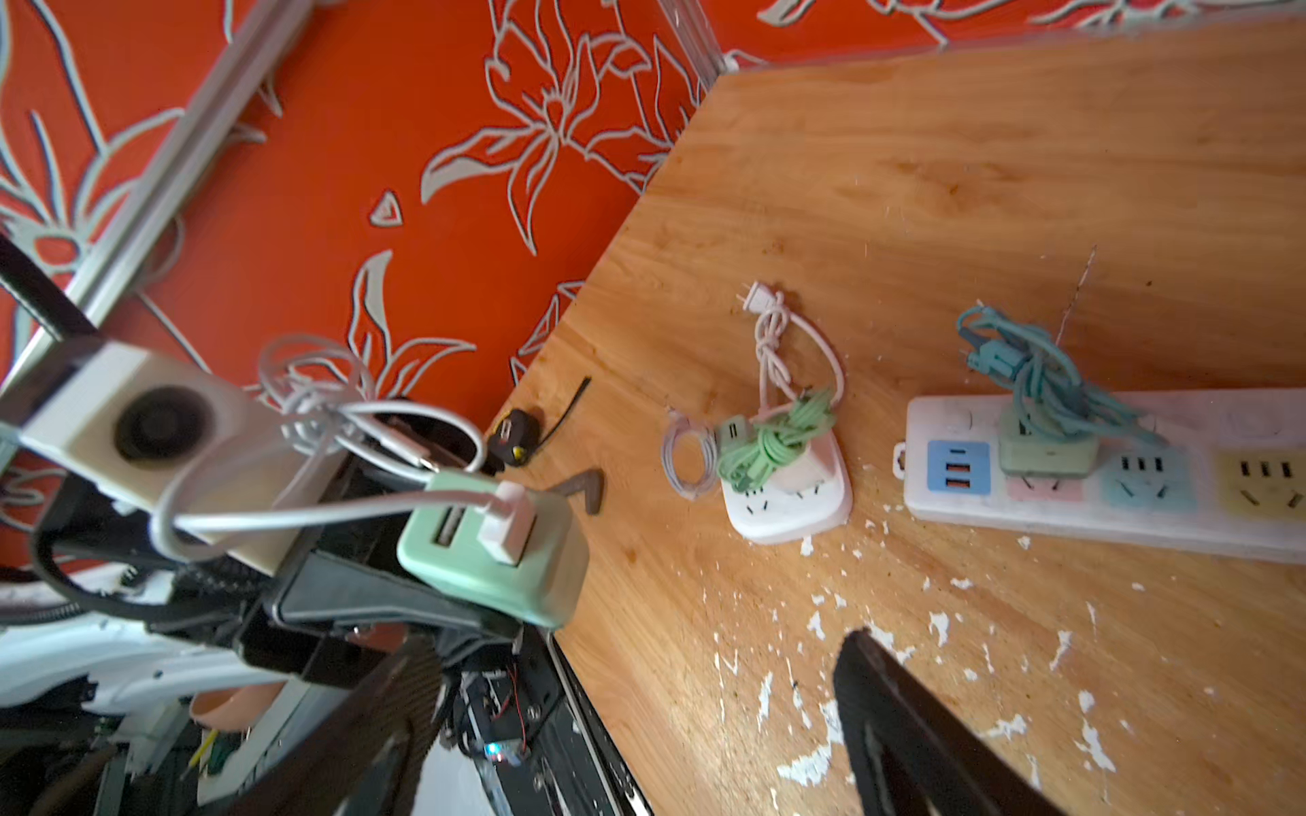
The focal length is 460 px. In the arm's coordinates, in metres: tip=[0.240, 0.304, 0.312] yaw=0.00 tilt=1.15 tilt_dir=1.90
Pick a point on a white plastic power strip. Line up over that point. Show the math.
White plastic power strip: at (1153, 491)
Spot straight below the gripper: (904, 687)
Error right in the picture ≈ 0.153 m
Error up in the picture ≈ 0.080 m
Picture right, in the arm's axes = (cos(yaw), sin(yaw)) = (cos(0.00), sin(0.00)) = (1.000, 0.000)
Picture up, in the arm's axes = (-sin(yaw), cos(yaw)) = (0.000, 1.000)
Move = error right × picture right + error up × picture up = 0.153 × (1.000, 0.000) + 0.080 × (0.000, 1.000) = (0.153, 0.080) m
Goal = tip + move = (0.240, 0.304) + (0.153, 0.080) = (0.393, 0.384) m
Distance to move = √(0.153² + 0.080²) = 0.173 m
Lined up before the move (within 0.02 m)? 0.173 ≥ 0.02, so no
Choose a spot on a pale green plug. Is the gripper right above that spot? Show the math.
Pale green plug: at (1031, 454)
Spot straight below the gripper: (904, 687)
Error right in the picture ≈ 0.107 m
Error up in the picture ≈ 0.100 m
Picture right, in the arm's axes = (cos(yaw), sin(yaw)) = (cos(0.00), sin(0.00)) = (1.000, 0.000)
Picture up, in the arm's axes = (-sin(yaw), cos(yaw)) = (0.000, 1.000)
Move = error right × picture right + error up × picture up = 0.107 × (1.000, 0.000) + 0.100 × (0.000, 1.000) = (0.107, 0.100) m
Goal = tip + move = (0.240, 0.304) + (0.107, 0.100) = (0.347, 0.404) m
Distance to move = √(0.107² + 0.100²) = 0.146 m
Lined up (within 0.02 m)? 0.146 ≥ 0.02, so no
